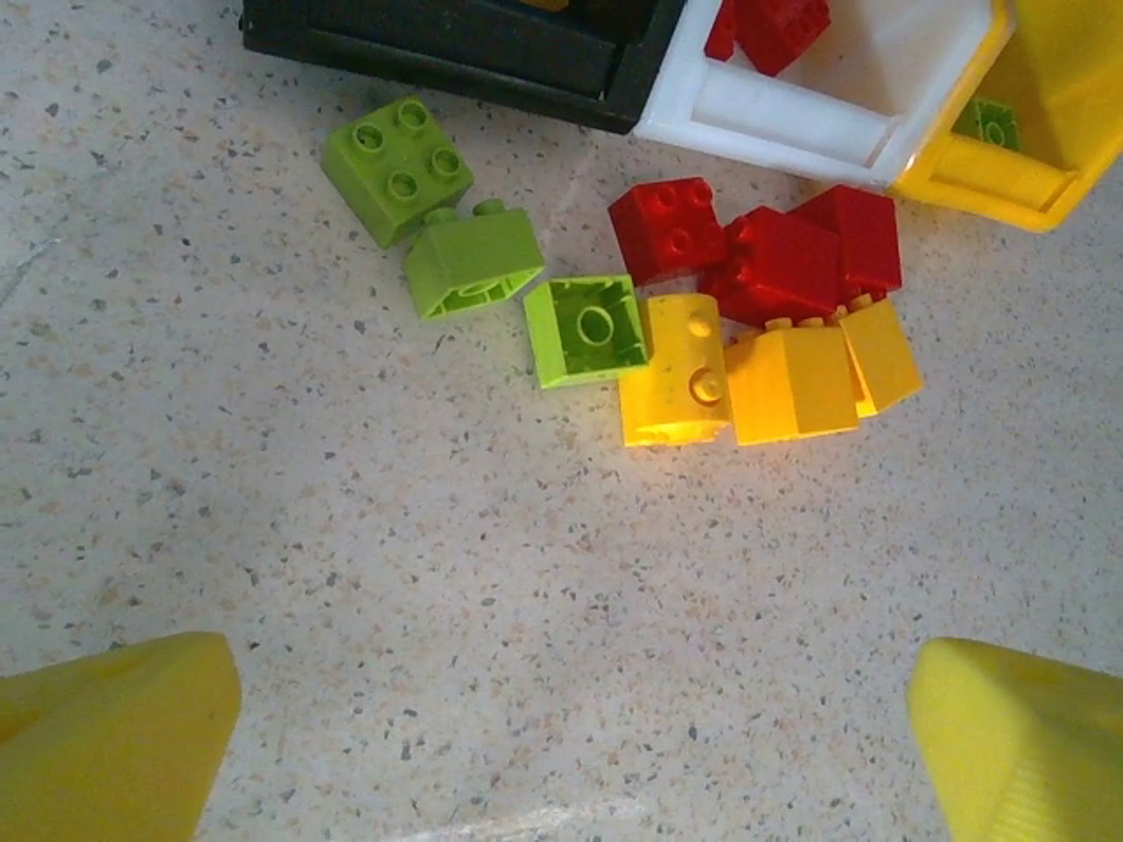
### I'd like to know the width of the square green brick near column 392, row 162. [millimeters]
35 mm

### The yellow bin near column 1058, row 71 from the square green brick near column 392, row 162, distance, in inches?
12.9 in

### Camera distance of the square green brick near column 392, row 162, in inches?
7.8 in

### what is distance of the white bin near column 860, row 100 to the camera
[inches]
11.0 in

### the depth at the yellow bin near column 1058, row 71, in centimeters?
32.4 cm

